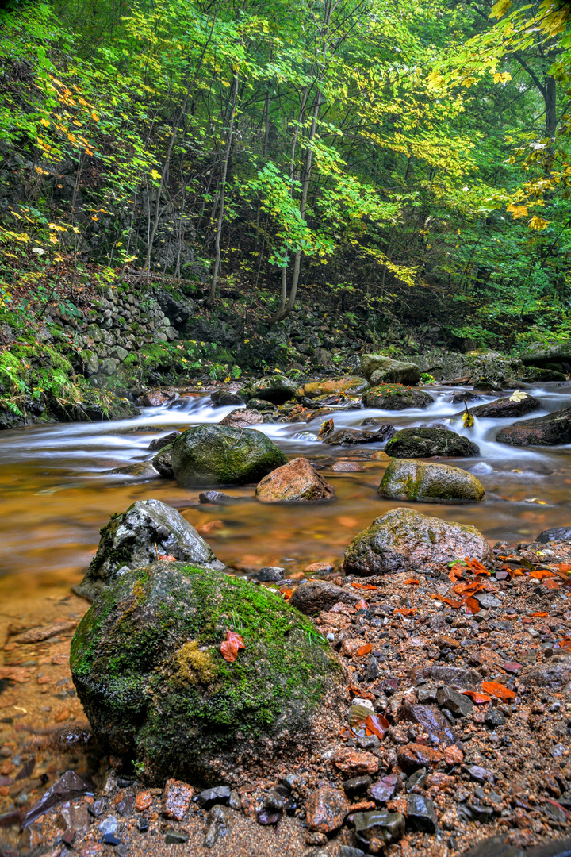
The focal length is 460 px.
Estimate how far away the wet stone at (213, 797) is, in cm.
145.9
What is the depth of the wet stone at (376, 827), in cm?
127.4
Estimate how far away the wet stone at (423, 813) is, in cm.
129.1
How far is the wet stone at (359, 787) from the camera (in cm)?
142.2
